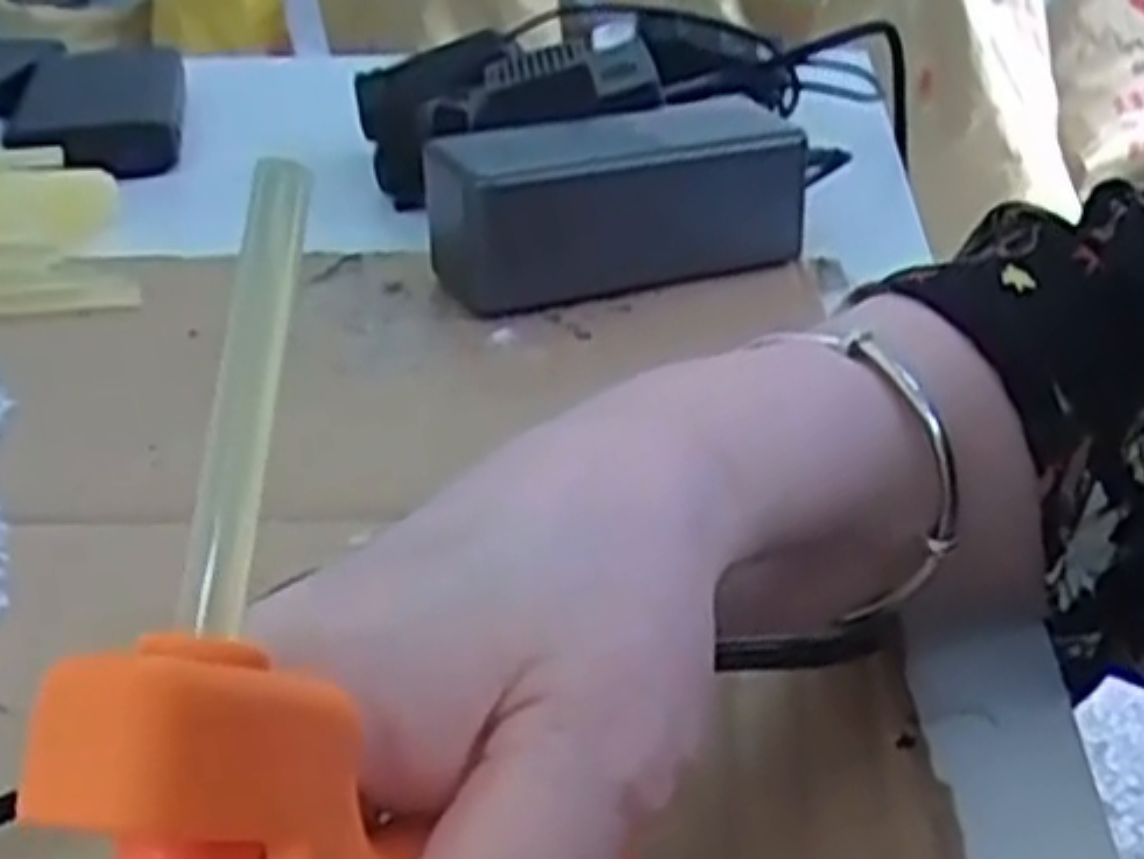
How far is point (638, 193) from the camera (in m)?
0.50
